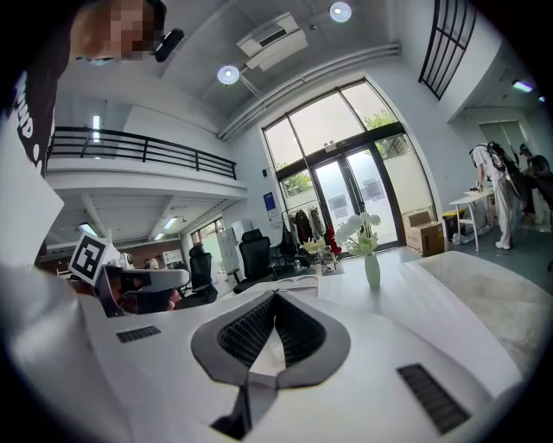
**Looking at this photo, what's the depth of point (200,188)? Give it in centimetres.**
274.7 centimetres.

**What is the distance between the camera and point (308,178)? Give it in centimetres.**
328.7 centimetres.

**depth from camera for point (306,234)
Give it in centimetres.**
282.7 centimetres.

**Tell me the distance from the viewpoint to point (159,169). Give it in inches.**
78.4 inches.

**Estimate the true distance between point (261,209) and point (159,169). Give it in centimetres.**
264.1 centimetres.

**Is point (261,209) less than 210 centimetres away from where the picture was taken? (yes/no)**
No.

